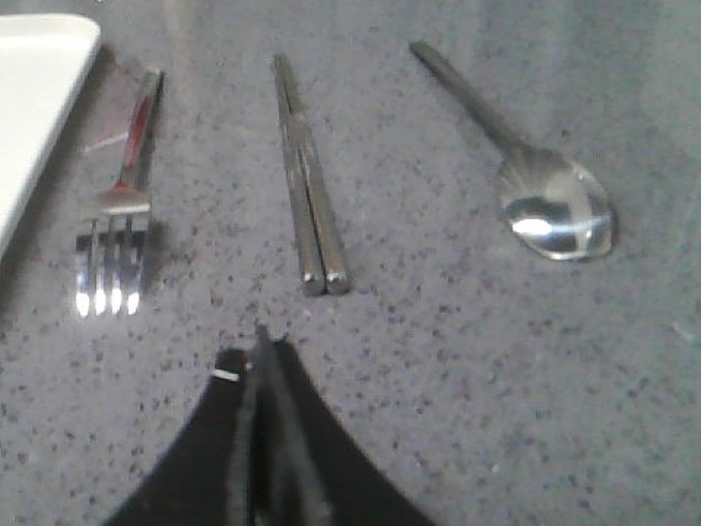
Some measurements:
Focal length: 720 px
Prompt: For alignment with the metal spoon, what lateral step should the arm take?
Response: Right 10.2 centimeters.

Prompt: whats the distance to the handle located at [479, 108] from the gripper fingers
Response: About 23.2 centimeters.

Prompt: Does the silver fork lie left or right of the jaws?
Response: Left.

